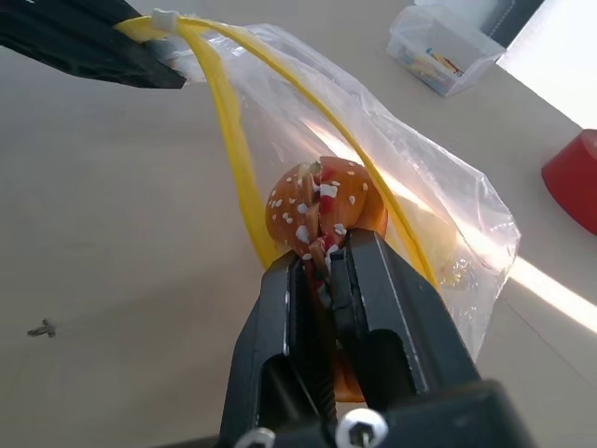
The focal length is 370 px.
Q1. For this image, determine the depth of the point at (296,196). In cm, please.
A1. approx. 10 centimeters

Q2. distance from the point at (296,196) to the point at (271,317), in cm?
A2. approx. 4 centimeters

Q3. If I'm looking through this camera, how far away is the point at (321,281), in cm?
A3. approx. 8 centimeters

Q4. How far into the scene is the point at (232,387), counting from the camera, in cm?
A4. approx. 6 centimeters

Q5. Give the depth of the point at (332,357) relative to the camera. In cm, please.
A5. approx. 8 centimeters

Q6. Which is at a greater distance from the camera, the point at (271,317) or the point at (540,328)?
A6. the point at (540,328)

